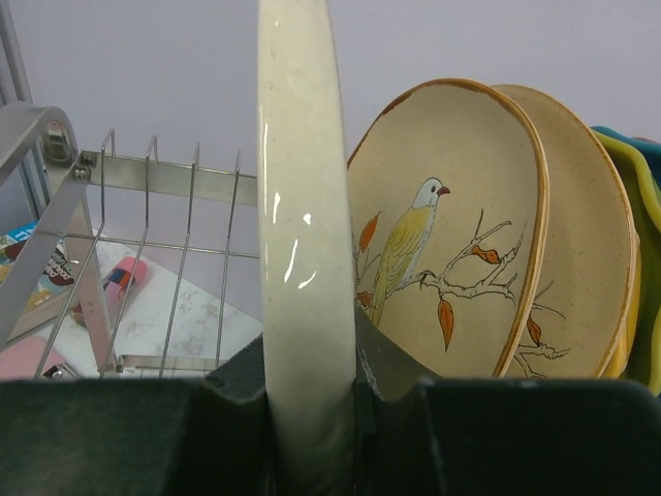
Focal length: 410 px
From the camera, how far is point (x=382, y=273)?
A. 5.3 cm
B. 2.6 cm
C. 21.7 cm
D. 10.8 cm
C
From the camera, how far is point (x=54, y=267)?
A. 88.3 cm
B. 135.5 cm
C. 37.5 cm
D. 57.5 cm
D
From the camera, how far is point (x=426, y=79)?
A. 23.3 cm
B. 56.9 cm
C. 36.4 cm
C
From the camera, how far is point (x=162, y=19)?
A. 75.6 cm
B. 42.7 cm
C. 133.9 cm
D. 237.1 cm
B
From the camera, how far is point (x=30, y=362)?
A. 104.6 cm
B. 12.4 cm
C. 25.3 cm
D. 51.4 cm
D
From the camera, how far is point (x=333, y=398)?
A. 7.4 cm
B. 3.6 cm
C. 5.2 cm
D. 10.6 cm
A
